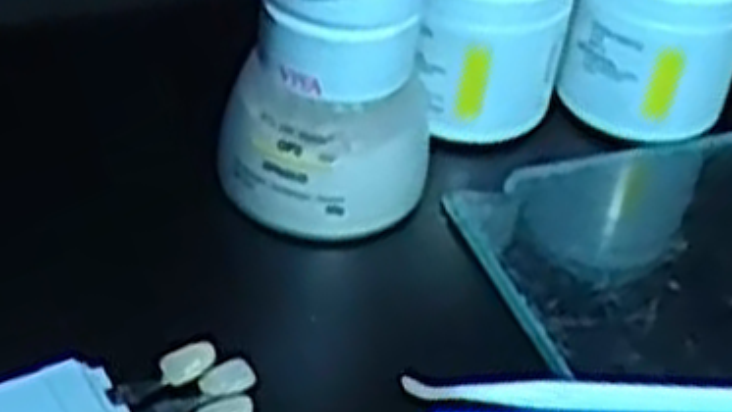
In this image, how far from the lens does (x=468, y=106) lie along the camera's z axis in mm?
387

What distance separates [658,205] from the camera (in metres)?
0.421

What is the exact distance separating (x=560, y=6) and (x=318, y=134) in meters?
0.073

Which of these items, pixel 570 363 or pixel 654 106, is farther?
pixel 654 106

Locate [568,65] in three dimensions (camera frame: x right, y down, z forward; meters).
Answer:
(0.050, -0.035, 0.397)

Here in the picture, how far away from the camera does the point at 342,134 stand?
1.147ft

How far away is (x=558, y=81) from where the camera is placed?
0.398 m

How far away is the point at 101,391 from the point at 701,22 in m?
0.170

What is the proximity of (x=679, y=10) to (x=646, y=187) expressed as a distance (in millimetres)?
53

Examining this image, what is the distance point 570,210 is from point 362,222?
69 millimetres

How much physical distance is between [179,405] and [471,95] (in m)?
0.115

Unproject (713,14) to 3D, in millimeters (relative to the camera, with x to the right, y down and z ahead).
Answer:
(82, -45, 383)

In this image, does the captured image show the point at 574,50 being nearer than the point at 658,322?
No

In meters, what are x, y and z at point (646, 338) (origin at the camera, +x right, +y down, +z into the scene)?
(0.061, 0.029, 0.349)

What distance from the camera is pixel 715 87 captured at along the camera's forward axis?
401 millimetres

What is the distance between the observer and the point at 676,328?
0.354 meters

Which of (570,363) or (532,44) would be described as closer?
(570,363)

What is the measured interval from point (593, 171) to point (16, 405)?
16.3cm

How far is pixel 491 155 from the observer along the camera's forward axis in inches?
15.66

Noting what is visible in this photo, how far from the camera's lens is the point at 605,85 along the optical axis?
0.404 m

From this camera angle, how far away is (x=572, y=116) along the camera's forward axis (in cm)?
40.8
